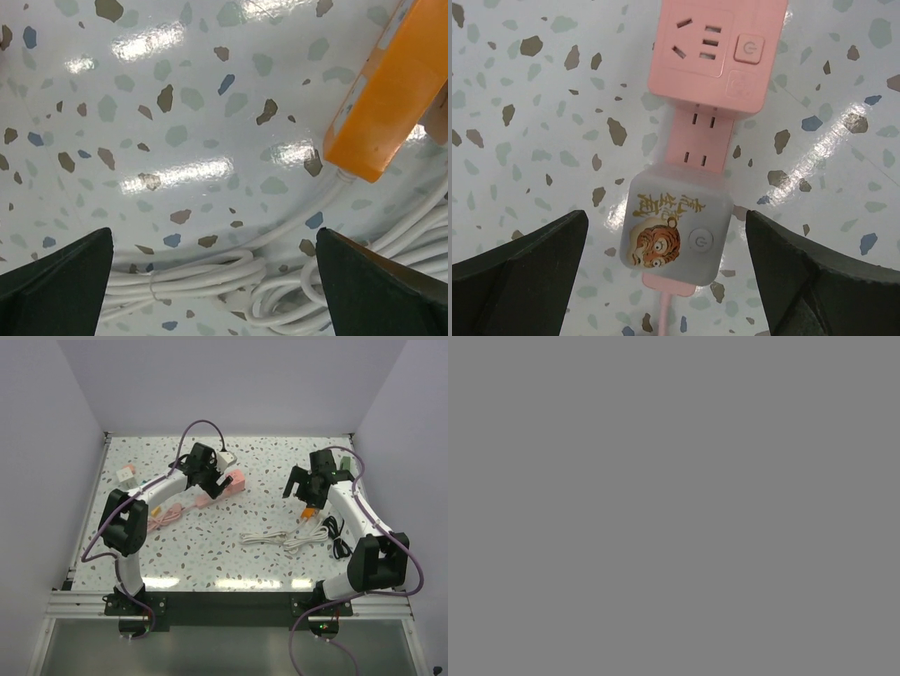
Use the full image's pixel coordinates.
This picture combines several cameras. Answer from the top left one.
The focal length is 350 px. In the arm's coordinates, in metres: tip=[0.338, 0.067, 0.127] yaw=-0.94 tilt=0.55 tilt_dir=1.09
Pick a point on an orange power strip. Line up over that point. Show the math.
Orange power strip: pixel (411, 73)
Going straight down, the gripper lands at: (258, 158)
Offset right in the picture ≈ 0.079 m
Offset up in the picture ≈ 0.064 m
Picture right, in the arm's axes = (cos(yaw), sin(yaw)) = (cos(-0.94), sin(-0.94)) = (0.590, -0.808)
Picture up, in the arm's axes = (-sin(yaw), cos(yaw)) = (0.808, 0.590)
Move = offset right × picture right + offset up × picture up = 0.079 × (0.590, -0.808) + 0.064 × (0.808, 0.590) = (0.098, -0.026) m
Goal = tip + move = (0.338, 0.067) + (0.098, -0.026) = (0.436, 0.041) m
Distance to move = √(0.098² + (-0.026)²) = 0.101 m
Lined up before moving (within 0.02 m)? 0.101 ≥ 0.02, so no
